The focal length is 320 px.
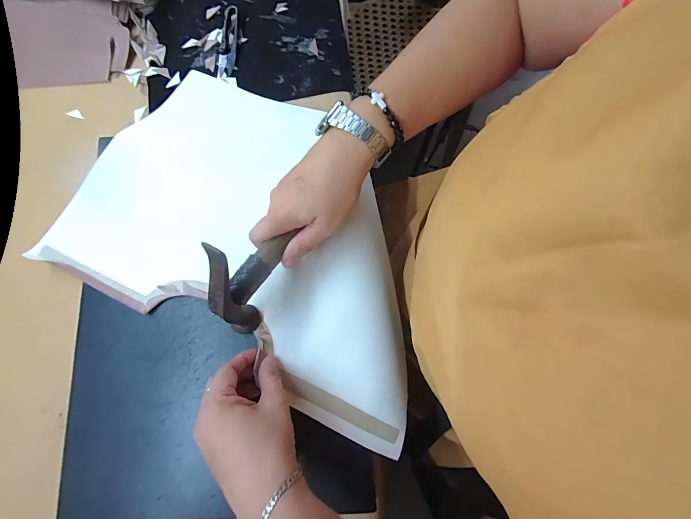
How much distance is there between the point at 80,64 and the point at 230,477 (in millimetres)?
530

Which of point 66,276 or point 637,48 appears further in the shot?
point 66,276

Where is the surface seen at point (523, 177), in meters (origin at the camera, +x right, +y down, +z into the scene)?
(0.087, -0.040, 0.156)

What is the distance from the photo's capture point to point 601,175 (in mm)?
120

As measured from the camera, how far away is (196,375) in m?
0.321

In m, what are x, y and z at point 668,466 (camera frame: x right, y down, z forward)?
(0.120, 0.077, 0.118)

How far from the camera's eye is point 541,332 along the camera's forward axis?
6.36 inches

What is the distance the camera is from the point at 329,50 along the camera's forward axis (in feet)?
1.382

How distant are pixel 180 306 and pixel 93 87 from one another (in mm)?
329

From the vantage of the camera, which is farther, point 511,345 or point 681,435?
point 511,345

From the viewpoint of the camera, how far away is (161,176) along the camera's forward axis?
0.374 metres

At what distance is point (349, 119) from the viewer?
26.8 cm

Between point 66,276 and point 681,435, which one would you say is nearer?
point 681,435

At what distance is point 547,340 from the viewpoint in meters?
0.160

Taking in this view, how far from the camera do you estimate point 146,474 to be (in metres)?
0.305

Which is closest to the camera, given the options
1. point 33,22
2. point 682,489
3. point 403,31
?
point 682,489

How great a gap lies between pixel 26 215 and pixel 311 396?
1.401ft

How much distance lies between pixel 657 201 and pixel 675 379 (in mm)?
69

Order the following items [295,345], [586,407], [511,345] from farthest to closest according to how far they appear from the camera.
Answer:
[295,345] → [511,345] → [586,407]

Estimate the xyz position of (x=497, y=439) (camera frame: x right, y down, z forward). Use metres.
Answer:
(0.088, 0.104, 0.184)

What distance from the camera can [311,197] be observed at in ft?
0.906

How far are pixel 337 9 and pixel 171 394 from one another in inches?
20.34

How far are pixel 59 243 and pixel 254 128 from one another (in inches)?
9.90
